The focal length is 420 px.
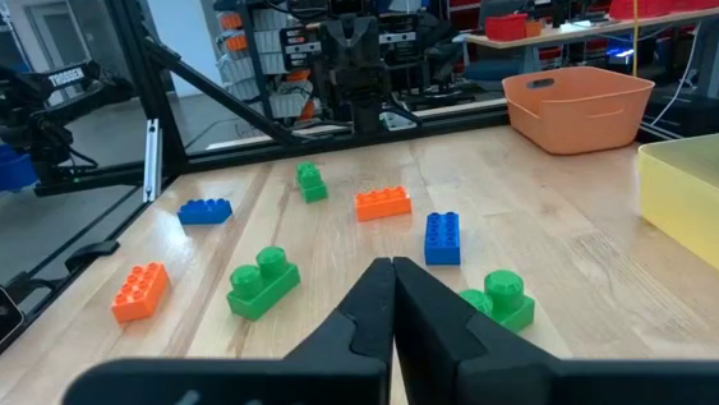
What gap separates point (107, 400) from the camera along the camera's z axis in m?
0.04

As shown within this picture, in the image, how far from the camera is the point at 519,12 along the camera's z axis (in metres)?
2.49

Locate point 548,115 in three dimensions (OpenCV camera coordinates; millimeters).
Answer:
(246, -113, 542)

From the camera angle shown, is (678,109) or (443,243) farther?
(678,109)

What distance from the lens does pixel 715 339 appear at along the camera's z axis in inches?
10.57

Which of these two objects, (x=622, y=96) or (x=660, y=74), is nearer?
(x=622, y=96)

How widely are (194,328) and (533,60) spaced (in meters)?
2.71

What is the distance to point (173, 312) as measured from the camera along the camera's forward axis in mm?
375

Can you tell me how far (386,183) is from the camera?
57.1 cm

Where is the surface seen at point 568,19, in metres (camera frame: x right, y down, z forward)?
(1.279, -1.117, 2.540)

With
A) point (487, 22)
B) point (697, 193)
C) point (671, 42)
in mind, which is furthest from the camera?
point (671, 42)

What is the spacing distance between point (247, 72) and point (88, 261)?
2.73 m

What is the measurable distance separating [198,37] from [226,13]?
1.99m

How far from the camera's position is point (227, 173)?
28.25 inches

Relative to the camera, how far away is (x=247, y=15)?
2773 millimetres

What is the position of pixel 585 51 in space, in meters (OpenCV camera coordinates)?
(2.303, -1.537, 4.242)

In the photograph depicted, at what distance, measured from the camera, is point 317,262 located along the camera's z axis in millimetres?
415

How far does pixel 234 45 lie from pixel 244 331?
9.683 feet

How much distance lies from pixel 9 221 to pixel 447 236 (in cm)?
418.1

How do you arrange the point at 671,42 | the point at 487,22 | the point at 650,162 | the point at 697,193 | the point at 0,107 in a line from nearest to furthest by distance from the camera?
1. the point at 697,193
2. the point at 650,162
3. the point at 0,107
4. the point at 487,22
5. the point at 671,42

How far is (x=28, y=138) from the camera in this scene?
67.8 centimetres

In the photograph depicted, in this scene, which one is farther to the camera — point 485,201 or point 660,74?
point 660,74

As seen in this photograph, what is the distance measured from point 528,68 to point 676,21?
0.75m
